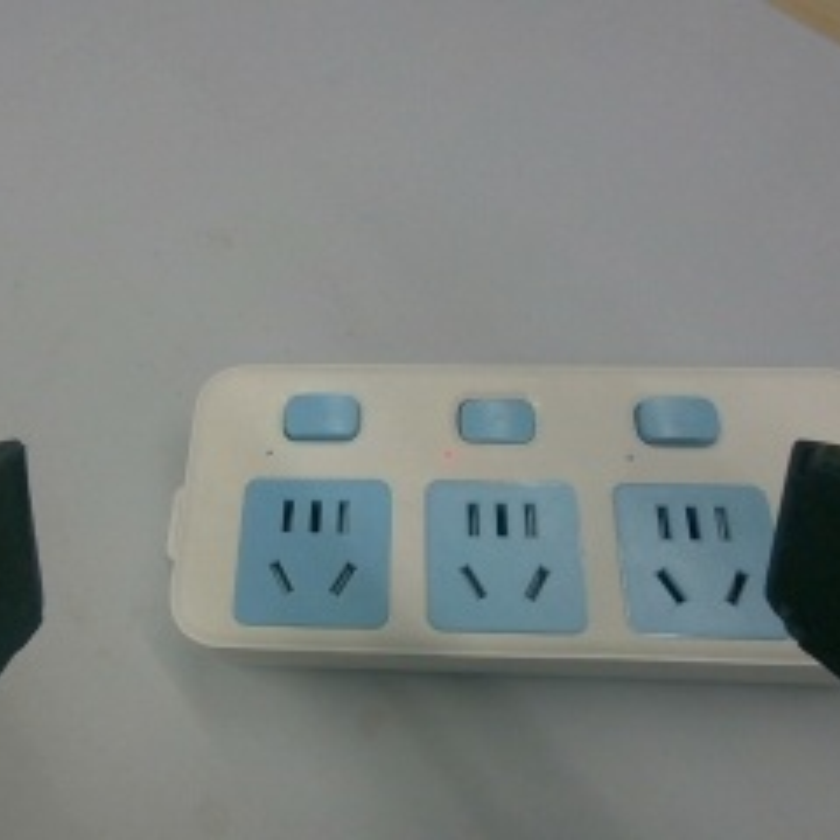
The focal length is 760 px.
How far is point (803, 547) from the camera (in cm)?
8.7
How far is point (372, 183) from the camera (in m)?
0.256
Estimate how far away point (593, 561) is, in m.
0.165
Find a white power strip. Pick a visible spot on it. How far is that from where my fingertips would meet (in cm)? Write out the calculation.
Where the fingertips would meet: pixel (394, 463), depth ≈ 11.2 cm
White power strip: pixel (442, 516), depth ≈ 17.2 cm
Ahead = object depth − fingertip depth = 17.2 − 11.2 = 6.0 cm
Right of the fingertips ≈ 1.6 cm
Down from the fingertips ≈ 1.5 cm
Straight-line distance = √(ahead² + right² + down²) = √(6.0² + 1.6² + 1.5²) = 6.4 cm
